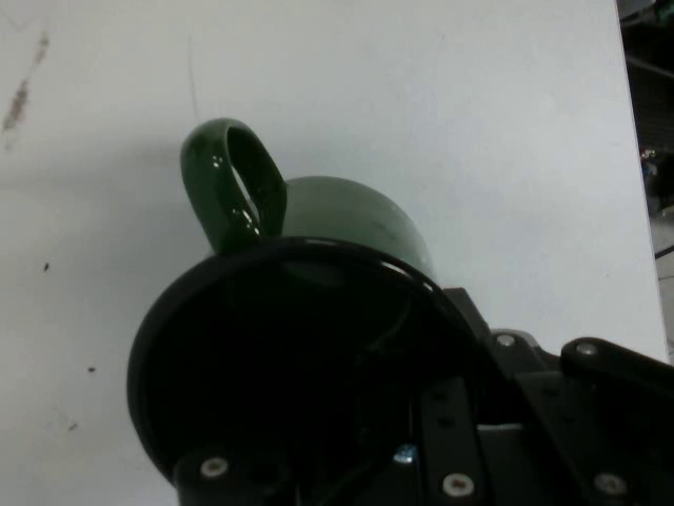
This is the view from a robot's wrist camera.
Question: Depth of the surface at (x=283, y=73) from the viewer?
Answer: About 260 mm from the camera.

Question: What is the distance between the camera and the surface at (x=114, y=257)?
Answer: Looks like 270 mm.

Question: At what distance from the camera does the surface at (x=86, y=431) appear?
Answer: It's 282 mm away.

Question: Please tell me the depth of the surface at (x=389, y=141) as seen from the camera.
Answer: Roughly 264 mm from the viewpoint.

